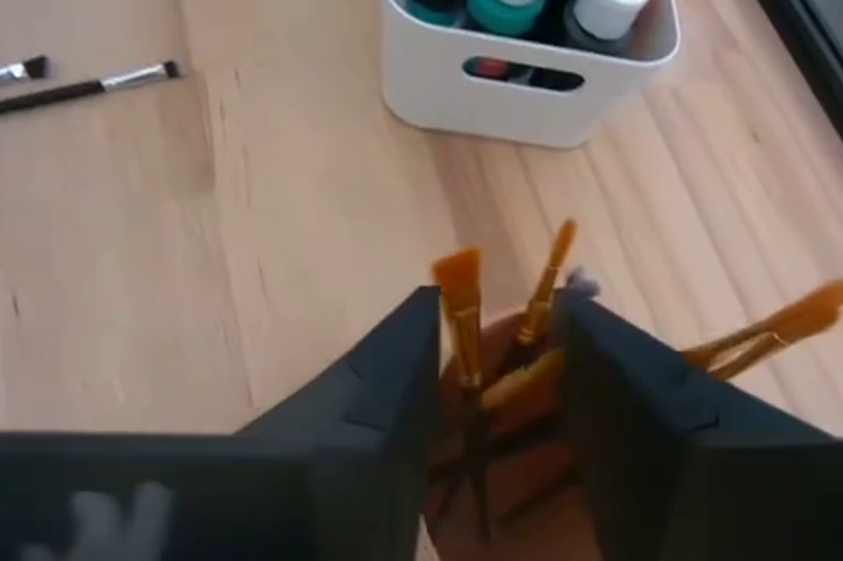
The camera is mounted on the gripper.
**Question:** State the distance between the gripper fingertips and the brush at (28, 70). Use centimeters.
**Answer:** I estimate 29.6 cm.

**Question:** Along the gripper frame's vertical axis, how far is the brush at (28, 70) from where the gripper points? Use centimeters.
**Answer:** Move the gripper 4.1 cm up.

